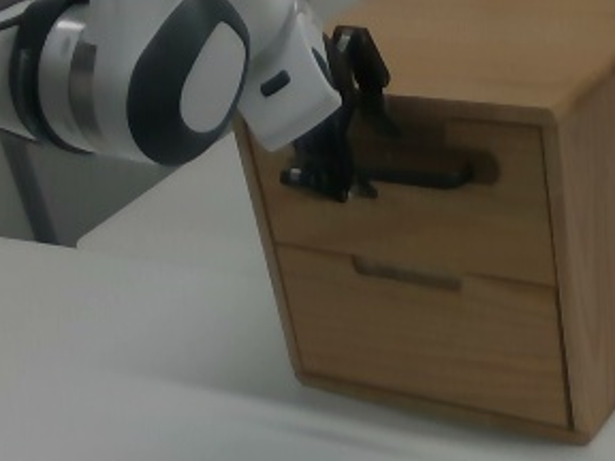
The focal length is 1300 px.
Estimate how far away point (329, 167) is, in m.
1.05
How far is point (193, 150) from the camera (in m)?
0.83
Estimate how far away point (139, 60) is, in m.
0.78
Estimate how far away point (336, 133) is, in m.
1.00
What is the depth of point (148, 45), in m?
0.78
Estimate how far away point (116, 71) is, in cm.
78.3
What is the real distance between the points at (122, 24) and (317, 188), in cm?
25.0
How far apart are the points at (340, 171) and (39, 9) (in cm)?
28.3
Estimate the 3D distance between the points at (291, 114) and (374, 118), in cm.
20.4
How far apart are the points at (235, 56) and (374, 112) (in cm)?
25.3
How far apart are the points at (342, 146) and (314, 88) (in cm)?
13.9
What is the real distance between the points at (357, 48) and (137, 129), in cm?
27.9
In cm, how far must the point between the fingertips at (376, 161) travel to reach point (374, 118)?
3.8
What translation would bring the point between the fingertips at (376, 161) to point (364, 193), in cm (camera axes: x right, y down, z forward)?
-0.9, 3.0, -2.1
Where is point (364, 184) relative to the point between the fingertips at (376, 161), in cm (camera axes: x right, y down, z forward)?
-0.8, 2.4, -3.1
